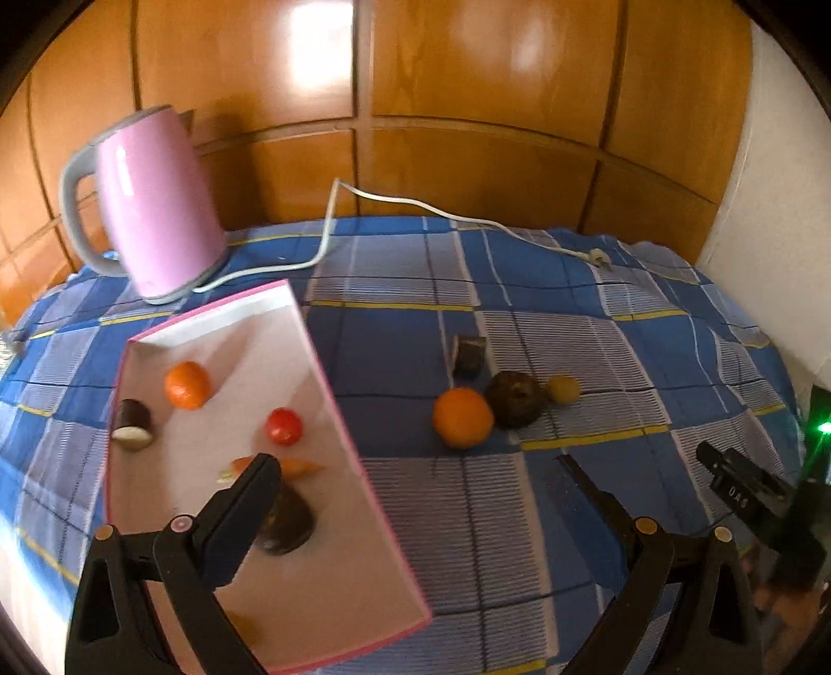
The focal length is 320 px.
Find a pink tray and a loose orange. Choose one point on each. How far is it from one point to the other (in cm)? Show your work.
Pink tray: pixel (342, 502), depth ≈ 17.4 cm
Loose orange: pixel (463, 417), depth ≈ 19.1 cm
Difference in the image plane ≈ 8.8 cm
Depth difference = 19.1 − 17.4 = 1.7 cm
Total distance = √(difference in the image plane² + depth difference²) = √(8.8² + 1.7²) = 9.0 cm
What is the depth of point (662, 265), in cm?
44.2
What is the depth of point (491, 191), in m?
0.43
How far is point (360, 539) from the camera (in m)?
0.16
